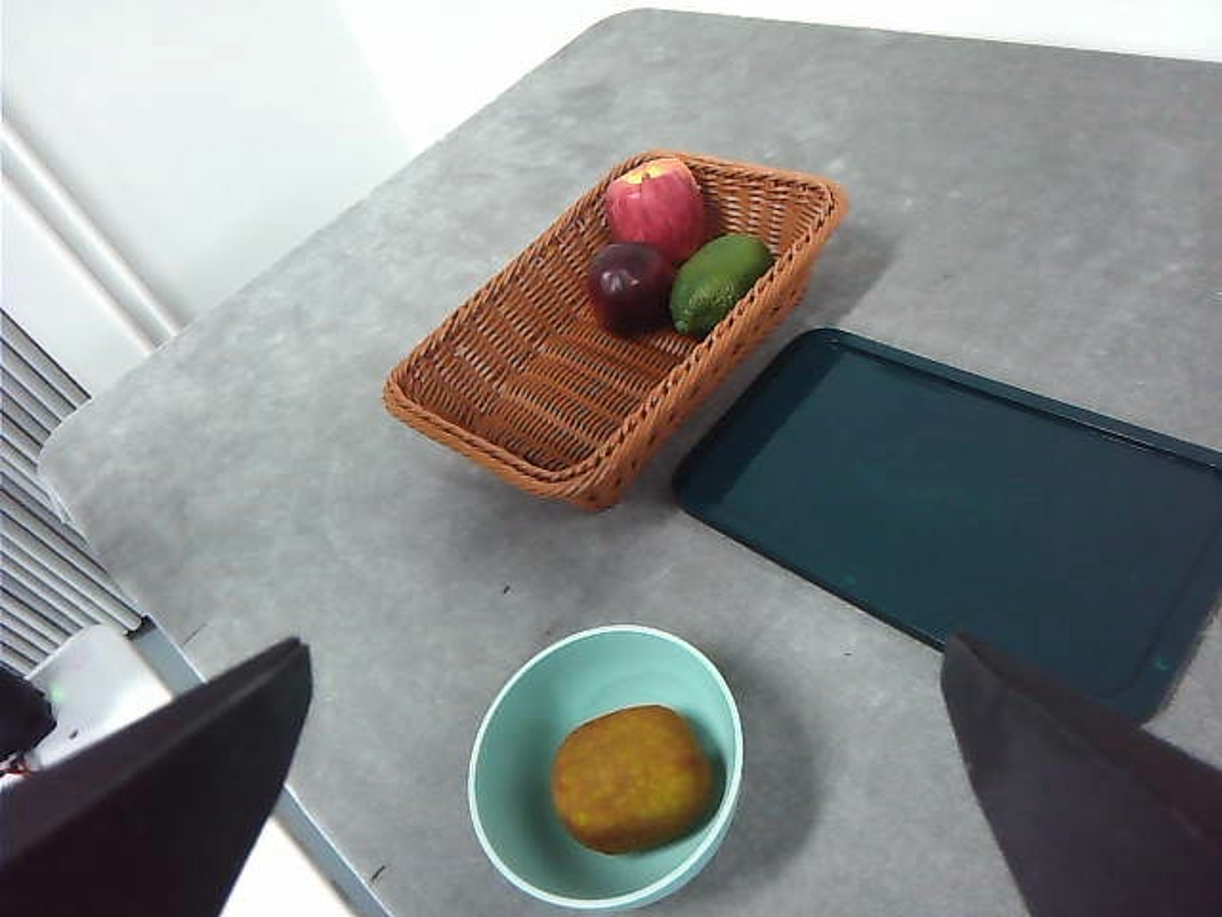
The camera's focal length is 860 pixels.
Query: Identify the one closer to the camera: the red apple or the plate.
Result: The plate is closer to the camera.
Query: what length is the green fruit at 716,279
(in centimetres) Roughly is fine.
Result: around 8 centimetres
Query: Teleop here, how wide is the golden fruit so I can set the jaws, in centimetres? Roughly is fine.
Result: Maybe 7 centimetres.
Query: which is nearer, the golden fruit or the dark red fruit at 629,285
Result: That's the golden fruit.
